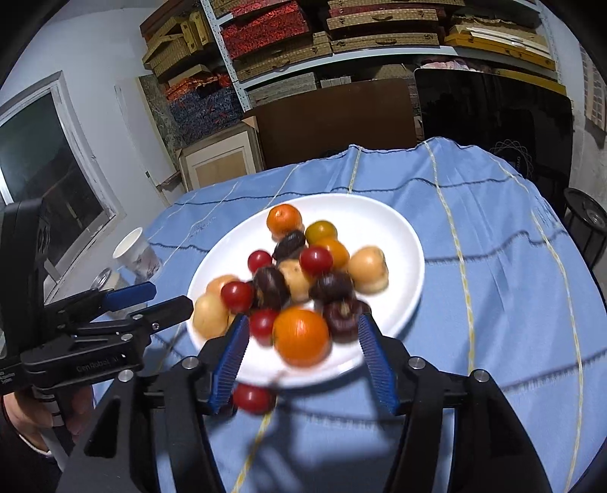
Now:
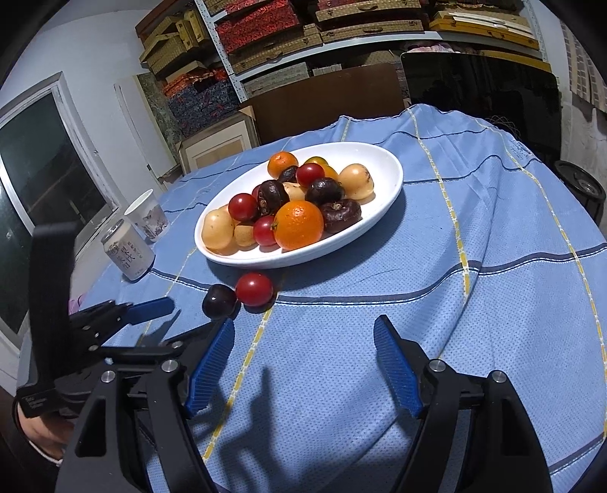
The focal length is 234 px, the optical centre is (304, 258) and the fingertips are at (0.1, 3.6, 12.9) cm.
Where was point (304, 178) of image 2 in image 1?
[308, 267]
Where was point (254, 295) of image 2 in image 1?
[250, 406]
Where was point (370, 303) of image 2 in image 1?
[369, 423]
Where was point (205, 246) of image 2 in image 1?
[197, 334]
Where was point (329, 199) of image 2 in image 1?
[337, 298]
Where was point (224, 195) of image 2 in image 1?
[218, 254]
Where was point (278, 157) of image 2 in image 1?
[279, 212]
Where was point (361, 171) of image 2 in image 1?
[376, 262]
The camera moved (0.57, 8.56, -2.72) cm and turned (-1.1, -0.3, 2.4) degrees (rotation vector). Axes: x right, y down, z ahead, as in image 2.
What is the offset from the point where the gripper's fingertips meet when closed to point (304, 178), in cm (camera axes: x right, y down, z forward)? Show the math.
Match in image 1: (308, 267)
Lens distortion: small
Corrected for the turn = (308, 267) rotated by (1.1, 0.3, -2.4) degrees = (310, 262)
Parallax in y = 262 - 178 = 84 px
Pixels from centre = 262 - 258 = 4 px
Depth = (focal length * move down - pixels from centre * move ahead) / parallax = (234 * 8.56 - 4 * (-2.72)) / 84 = (2003.04 - (-10.88)) / 84 = 2013.92 / 84 = 24.0 cm
Right of the camera ≈ -0.1 cm
Down from the camera ≈ -8.5 cm
Offset = (right, down, depth) - fingertips = (-0.1, -8.5, 24.0) - (0.1, 3.6, 12.9) = (-0.2, -12.1, 11.1) cm
Is that point where the fingertips would close? no
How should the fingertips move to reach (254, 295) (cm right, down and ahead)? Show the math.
Match in image 1: (250, 406)
Lens distortion: too large to triangulate
Estimated depth ≈ 17.8 cm
Right of the camera ≈ -4.0 cm
Down from the camera ≈ 2.9 cm
Offset = (right, down, depth) - fingertips = (-4.0, 2.9, 17.8) - (0.1, 3.6, 12.9) = (-4.1, -0.7, 4.9) cm
Is that point where the fingertips would close? no
